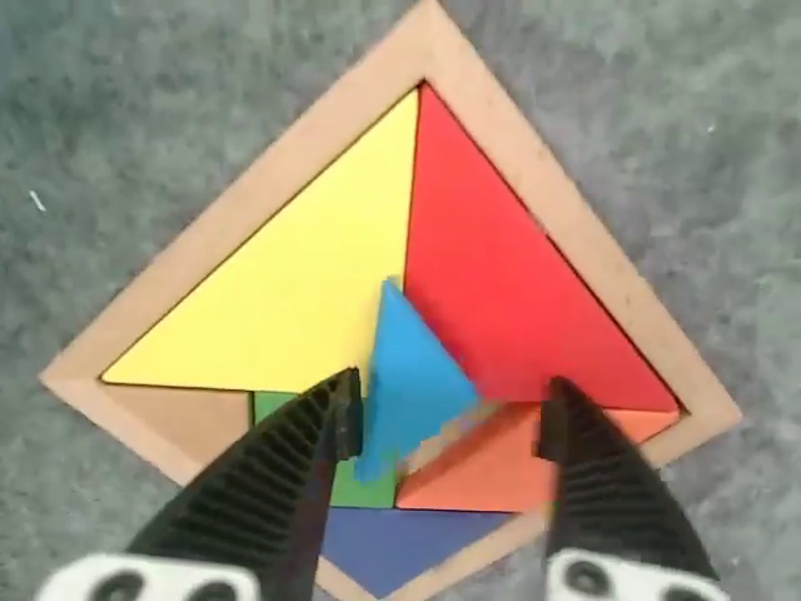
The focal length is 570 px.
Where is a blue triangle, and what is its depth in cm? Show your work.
Position in the image: (407, 377)
Edge pixels: (370, 380), (480, 397)
Span in pixels = √((480 - 370)² + (397 - 380)²) = 111 px
True span ≈ 2.7 cm
Distance = focal length × true span / span in pixels = 570 × 2.7 / 111 = 13.9 cm
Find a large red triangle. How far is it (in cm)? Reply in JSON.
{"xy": [499, 277], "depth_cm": 13.2}
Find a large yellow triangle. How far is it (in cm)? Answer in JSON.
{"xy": [289, 288], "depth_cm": 13.4}
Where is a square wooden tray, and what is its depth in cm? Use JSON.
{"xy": [600, 266], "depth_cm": 13.2}
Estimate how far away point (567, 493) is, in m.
0.092
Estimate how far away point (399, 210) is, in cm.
12.5
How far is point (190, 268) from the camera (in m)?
0.132
